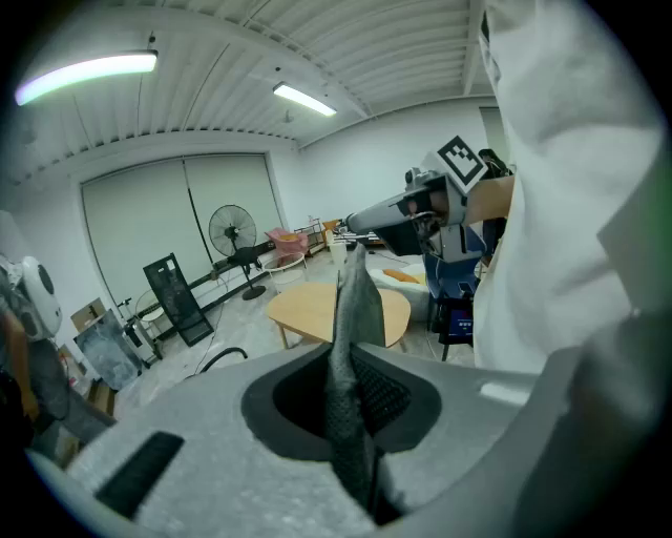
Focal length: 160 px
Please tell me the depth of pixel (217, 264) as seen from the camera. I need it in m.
2.542 m
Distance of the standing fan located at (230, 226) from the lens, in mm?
2103 mm
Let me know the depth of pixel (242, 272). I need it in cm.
274.4 cm
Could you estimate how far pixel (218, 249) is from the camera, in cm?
196.6 cm
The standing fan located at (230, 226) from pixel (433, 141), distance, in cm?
378.6 cm
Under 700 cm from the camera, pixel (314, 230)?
Yes
